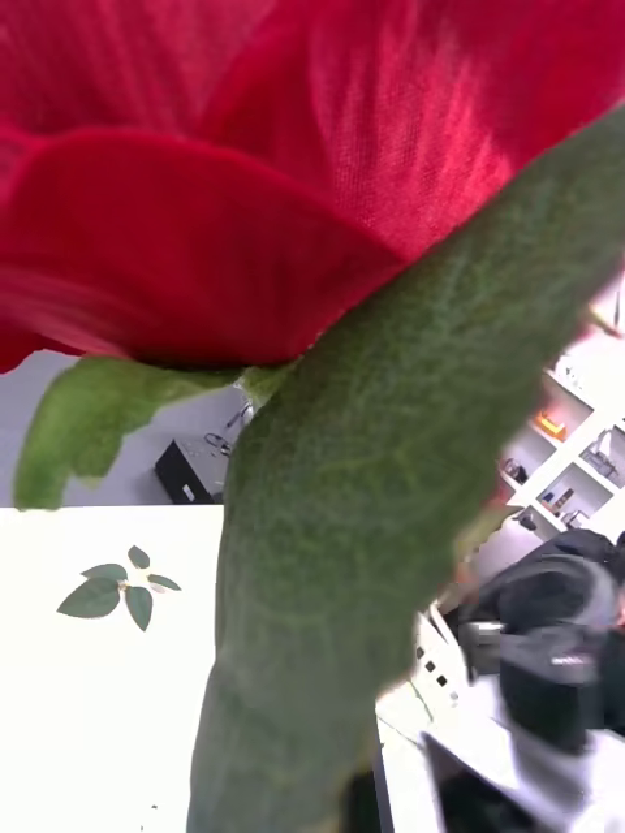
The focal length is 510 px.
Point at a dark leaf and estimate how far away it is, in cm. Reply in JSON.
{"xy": [94, 596], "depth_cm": 54.7}
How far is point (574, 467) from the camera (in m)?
5.162
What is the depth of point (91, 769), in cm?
40.7
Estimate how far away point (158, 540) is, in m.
0.710
